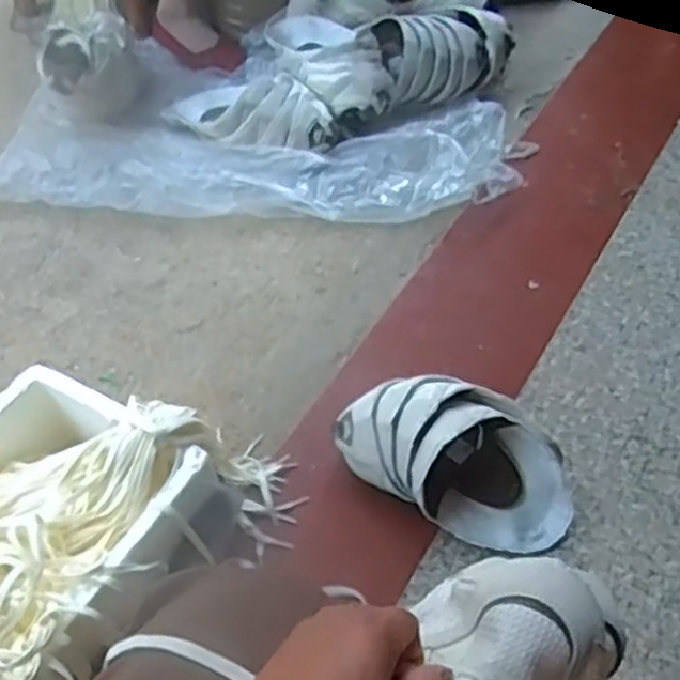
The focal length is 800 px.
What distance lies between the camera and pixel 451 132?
1323 millimetres

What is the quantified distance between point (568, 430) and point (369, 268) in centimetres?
37.7

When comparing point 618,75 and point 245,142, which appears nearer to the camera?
point 245,142

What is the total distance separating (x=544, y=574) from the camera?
44.2cm

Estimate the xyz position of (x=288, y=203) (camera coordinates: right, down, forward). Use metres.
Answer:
(-0.082, -0.215, 1.266)

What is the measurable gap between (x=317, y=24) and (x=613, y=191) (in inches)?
23.60

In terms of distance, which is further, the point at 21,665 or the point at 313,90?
the point at 313,90

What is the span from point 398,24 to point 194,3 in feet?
1.286

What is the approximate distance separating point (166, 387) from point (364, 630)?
0.732 meters

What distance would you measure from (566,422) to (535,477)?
0.146 metres

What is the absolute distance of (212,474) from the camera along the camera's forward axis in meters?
0.802

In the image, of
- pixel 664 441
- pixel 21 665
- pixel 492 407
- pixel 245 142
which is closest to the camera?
pixel 21 665

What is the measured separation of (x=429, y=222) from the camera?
49.27 inches

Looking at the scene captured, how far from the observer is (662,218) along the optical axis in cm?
129.0

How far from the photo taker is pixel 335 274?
1197 millimetres

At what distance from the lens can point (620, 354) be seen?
1.118 meters

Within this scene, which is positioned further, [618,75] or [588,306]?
[618,75]

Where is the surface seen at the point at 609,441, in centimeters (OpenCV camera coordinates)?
(34.8, 13.0, 103.2)

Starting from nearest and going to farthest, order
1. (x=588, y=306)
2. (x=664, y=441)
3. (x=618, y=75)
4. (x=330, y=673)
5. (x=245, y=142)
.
(x=330, y=673)
(x=664, y=441)
(x=588, y=306)
(x=245, y=142)
(x=618, y=75)

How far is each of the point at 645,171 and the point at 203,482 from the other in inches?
37.66

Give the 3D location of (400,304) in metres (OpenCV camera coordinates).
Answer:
(0.086, -0.051, 1.138)

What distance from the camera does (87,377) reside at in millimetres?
1079

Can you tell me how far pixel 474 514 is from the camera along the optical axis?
3.082 ft
